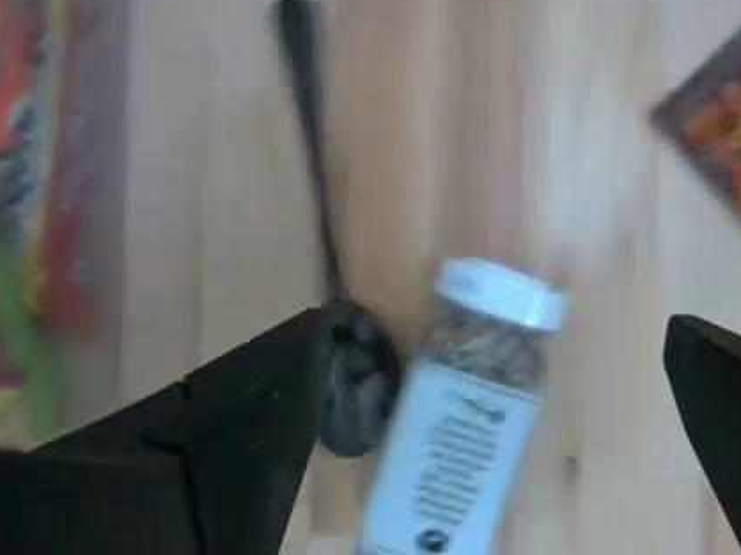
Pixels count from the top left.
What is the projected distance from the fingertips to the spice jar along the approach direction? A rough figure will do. 5cm
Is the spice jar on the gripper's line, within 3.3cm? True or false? False
